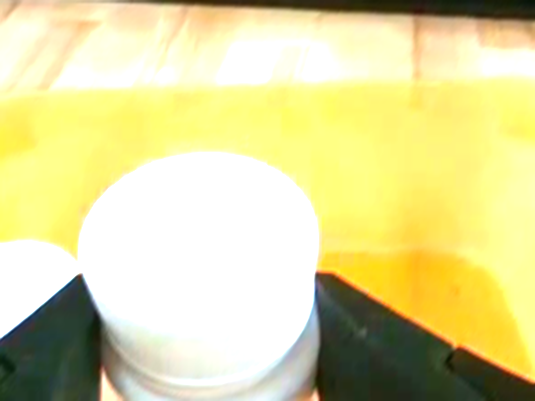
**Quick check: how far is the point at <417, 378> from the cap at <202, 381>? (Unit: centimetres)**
4 centimeters

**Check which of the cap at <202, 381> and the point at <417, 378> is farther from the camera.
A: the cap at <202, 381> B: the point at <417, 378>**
A

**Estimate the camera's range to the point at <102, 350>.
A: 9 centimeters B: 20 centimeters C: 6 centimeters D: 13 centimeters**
A

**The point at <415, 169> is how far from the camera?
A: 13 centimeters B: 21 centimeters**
B

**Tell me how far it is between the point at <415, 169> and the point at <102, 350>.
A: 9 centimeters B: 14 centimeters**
B

